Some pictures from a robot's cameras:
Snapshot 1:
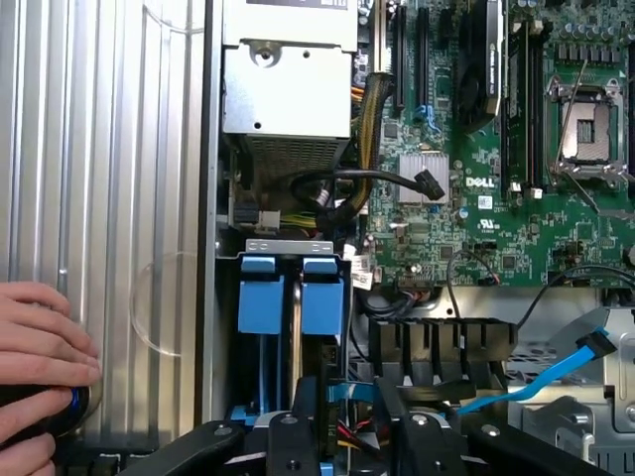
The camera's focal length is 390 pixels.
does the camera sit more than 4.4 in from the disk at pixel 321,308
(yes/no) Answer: Yes
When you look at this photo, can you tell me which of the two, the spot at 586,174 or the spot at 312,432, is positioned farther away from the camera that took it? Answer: The spot at 586,174
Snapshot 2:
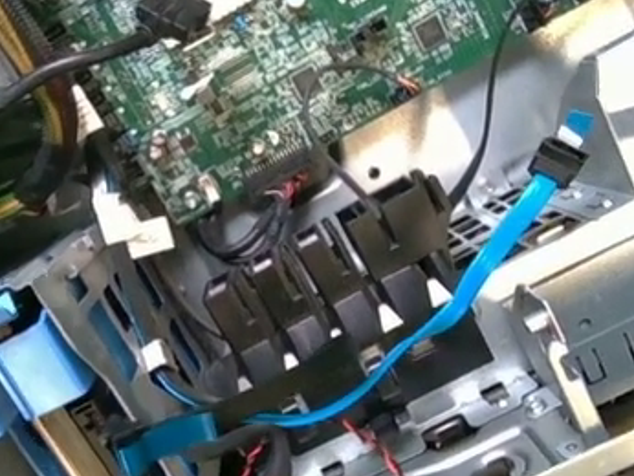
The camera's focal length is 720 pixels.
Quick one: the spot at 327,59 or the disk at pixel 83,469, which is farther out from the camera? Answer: The spot at 327,59
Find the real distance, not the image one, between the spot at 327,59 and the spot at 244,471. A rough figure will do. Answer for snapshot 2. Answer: 7 in
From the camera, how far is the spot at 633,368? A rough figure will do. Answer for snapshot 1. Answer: 11 in
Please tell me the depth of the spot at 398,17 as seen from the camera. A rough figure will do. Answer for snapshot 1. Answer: 13 in
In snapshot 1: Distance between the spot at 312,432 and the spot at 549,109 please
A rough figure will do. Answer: 15 in
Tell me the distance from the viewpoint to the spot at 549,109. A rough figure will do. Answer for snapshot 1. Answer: 14 in
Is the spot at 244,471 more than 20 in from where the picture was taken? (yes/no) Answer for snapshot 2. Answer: No
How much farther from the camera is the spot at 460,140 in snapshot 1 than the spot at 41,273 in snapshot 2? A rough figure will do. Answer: 5 in
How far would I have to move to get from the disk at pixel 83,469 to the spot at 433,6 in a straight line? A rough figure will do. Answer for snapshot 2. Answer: 10 in
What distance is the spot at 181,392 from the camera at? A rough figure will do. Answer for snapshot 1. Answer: 14 in
